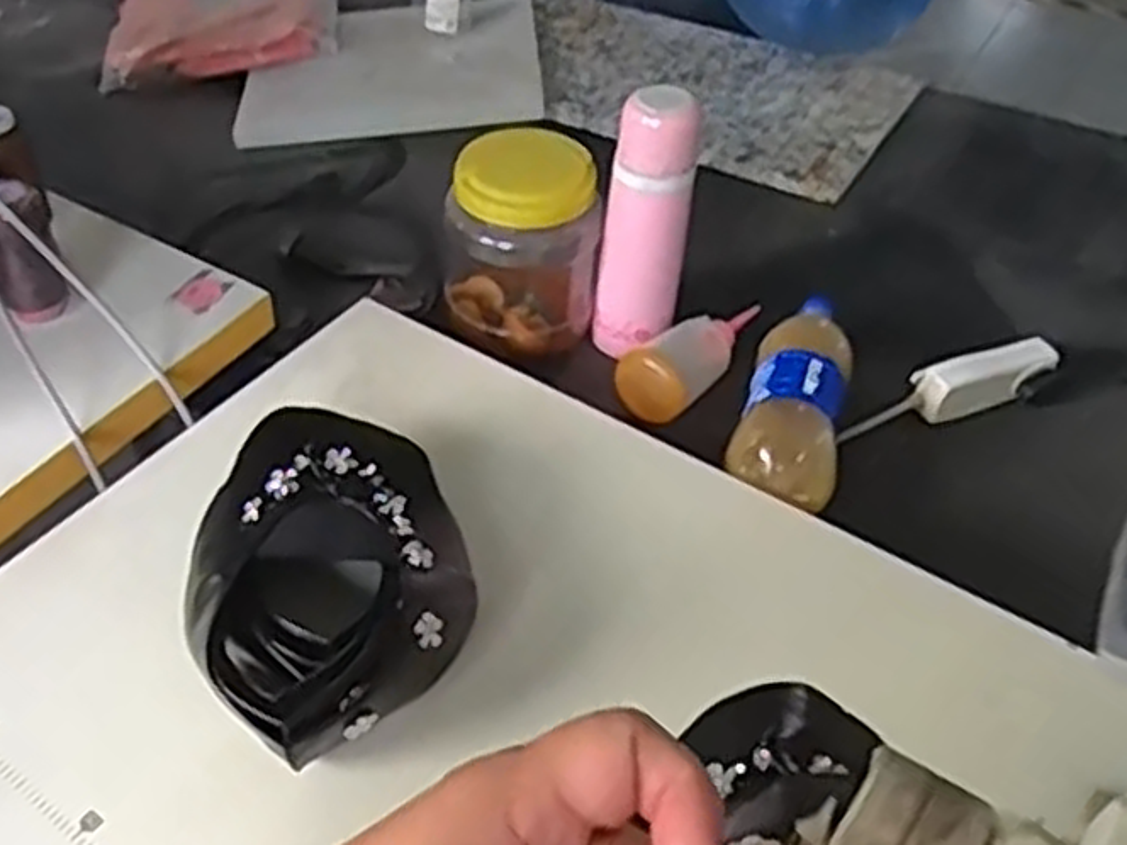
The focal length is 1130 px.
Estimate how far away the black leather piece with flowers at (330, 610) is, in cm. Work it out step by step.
Edges: (300, 406), (300, 768)
Real span ≈ 22.6 cm
Apparent span = 768 - 406 = 362 px
Distance = focal length * real span / apparent span = 1130 * 22.6 / 362 = 70.5 cm
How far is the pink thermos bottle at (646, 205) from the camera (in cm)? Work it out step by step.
Edges: (658, 84), (621, 356)
Real span ≈ 22.8 cm
Apparent span = sqrt((658 - 621)^2 + (356 - 84)^2) = 275 px
Distance = focal length * real span / apparent span = 1130 * 22.8 / 275 = 93.7 cm
